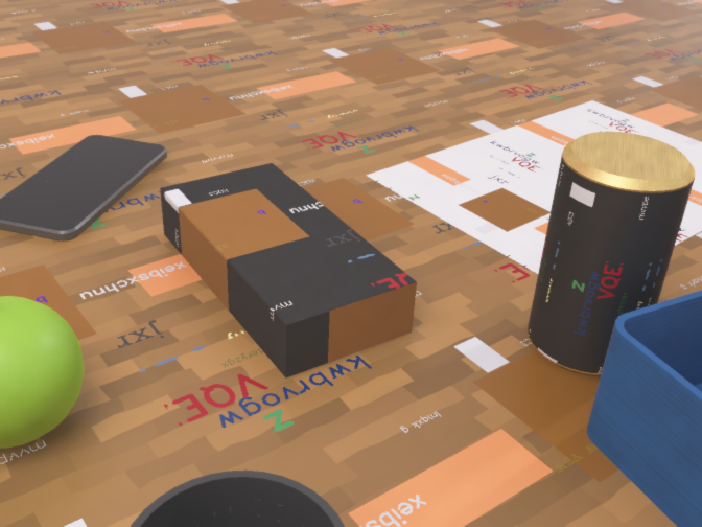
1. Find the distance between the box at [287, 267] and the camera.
It's roughly 18.7 in from the lens.
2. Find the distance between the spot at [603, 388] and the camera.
It's roughly 15.8 in from the lens.
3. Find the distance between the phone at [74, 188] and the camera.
It's roughly 23.8 in from the lens.
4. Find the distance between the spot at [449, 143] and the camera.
It's roughly 28.5 in from the lens.
